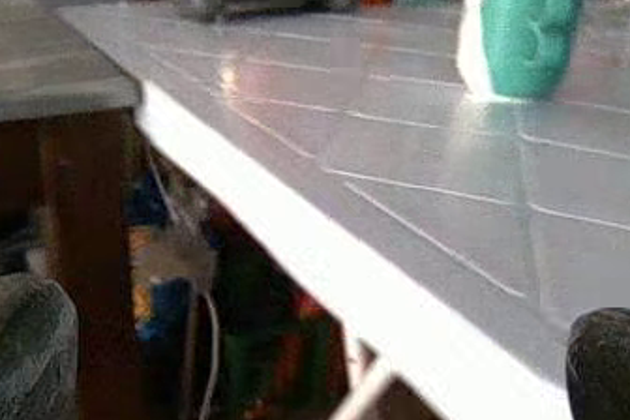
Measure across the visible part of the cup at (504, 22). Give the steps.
Physical size ≈ 7.5 cm
Endpoints: (460, 16), (576, 34)
Apparent size = √((576 - 460)² + (34 - 16)²) = 117 px
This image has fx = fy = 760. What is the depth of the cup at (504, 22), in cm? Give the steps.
Depth = focal length · physical size / apparent size = 760 · 7.5 / 117 = 48.7 cm
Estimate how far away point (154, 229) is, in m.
0.924
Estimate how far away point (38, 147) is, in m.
0.535
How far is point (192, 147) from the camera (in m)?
0.470
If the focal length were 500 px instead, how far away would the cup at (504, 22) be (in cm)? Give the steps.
Depth = focal length · physical size / apparent size = 500 · 7.5 / 117 = 32.1 cm
